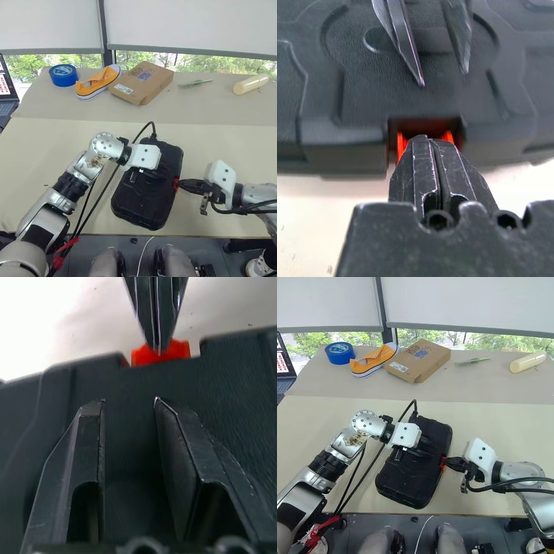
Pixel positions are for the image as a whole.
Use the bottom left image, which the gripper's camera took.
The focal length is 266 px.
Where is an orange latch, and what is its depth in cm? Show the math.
Position in the image: (162, 356)
Edge pixels: (131, 356), (189, 346)
Span in pixels = √((189 - 131)² + (356 - 346)²) = 59 px
Real span ≈ 2.6 cm
Depth = focal length · real span / span in pixels = 266 · 2.6 / 59 = 11.7 cm
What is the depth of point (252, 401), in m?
0.095
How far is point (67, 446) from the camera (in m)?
0.068
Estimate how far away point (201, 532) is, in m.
0.065
